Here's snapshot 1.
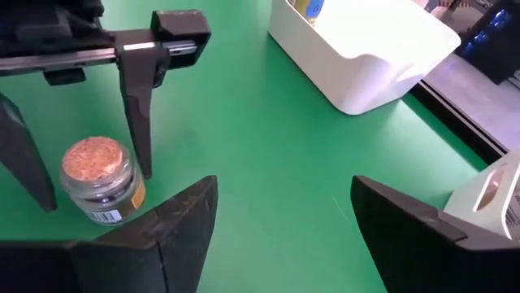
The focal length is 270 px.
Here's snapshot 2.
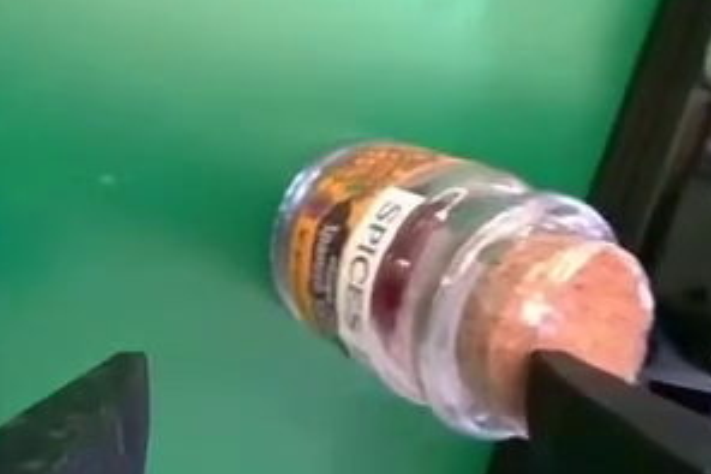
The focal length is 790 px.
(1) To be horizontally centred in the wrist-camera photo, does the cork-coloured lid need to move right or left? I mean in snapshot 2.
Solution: left
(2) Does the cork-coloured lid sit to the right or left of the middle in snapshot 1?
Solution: left
